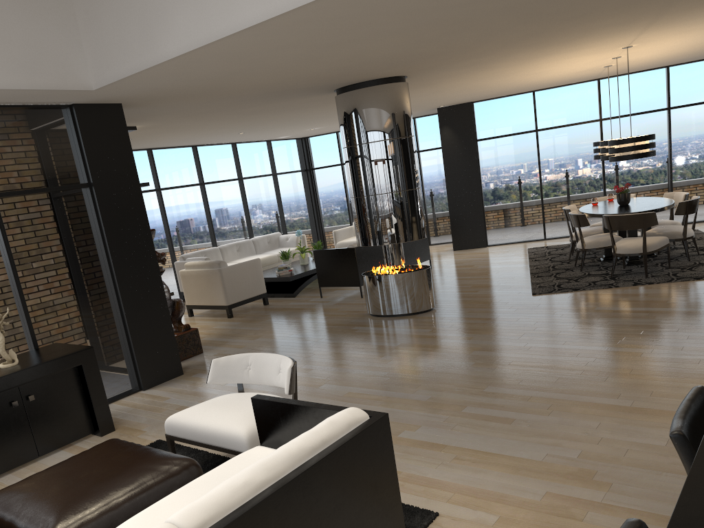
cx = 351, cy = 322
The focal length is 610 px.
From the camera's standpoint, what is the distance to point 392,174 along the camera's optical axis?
6.98 m

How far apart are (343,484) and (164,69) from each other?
3.68 metres

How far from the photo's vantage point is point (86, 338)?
18.6 feet

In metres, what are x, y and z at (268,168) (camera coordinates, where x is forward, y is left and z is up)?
(12.83, 1.77, 3.24)

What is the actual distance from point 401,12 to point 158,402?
3.84m

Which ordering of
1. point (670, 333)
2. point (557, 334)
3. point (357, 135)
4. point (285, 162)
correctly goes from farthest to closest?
point (285, 162) → point (357, 135) → point (557, 334) → point (670, 333)

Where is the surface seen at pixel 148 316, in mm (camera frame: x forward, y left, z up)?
(6049, 2025, 55)

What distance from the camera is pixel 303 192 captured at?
44.9ft

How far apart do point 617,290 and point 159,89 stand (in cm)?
534

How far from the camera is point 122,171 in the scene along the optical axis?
5.79m

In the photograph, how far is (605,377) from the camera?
4543mm

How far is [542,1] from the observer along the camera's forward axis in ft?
14.2

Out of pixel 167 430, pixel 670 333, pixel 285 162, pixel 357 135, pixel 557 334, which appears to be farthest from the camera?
pixel 285 162

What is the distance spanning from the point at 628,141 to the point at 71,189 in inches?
246

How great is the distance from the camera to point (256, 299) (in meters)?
9.32

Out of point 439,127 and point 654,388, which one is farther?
point 439,127

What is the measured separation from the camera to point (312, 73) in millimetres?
5765

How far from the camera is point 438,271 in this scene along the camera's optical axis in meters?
10.0

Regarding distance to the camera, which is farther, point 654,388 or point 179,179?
point 179,179

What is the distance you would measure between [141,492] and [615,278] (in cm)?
645

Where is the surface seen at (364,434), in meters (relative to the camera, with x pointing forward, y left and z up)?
(2.45, -0.05, -0.45)

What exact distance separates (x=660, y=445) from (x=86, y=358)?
4.13 meters

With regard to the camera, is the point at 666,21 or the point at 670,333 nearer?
the point at 670,333
